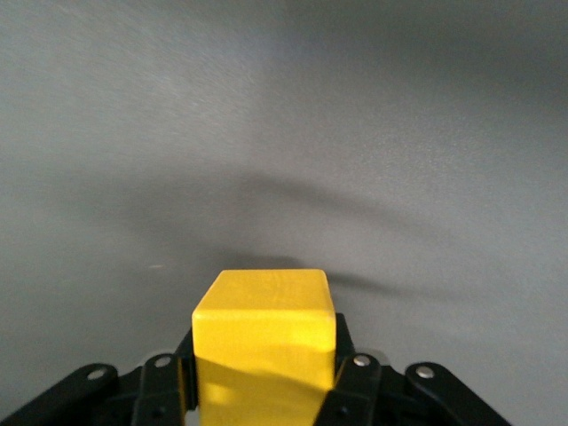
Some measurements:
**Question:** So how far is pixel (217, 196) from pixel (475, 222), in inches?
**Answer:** 5.5 in

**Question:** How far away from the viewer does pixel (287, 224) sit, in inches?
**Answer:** 7.4 in

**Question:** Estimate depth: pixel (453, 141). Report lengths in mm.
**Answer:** 176 mm

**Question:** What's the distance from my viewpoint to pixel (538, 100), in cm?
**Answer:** 17.0 cm

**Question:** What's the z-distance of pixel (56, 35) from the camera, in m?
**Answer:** 0.184 m

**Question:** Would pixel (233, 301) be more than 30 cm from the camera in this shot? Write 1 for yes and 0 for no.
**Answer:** 0

